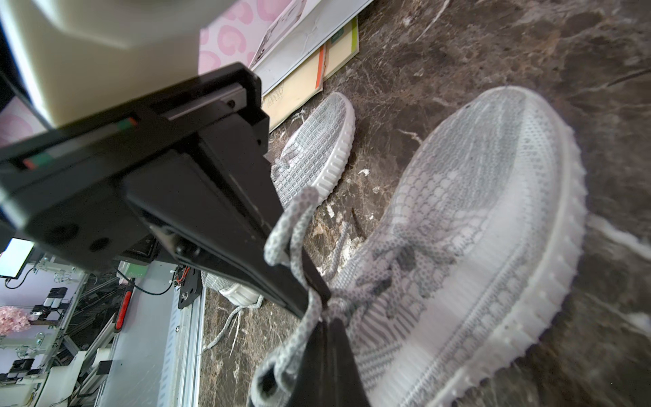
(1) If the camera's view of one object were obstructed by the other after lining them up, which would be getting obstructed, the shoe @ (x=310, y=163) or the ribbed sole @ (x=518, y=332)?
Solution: The shoe
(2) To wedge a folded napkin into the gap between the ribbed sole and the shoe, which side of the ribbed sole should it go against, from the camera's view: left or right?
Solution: Left
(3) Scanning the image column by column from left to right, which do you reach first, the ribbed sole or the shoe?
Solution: The shoe
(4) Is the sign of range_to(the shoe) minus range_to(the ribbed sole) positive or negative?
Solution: Positive
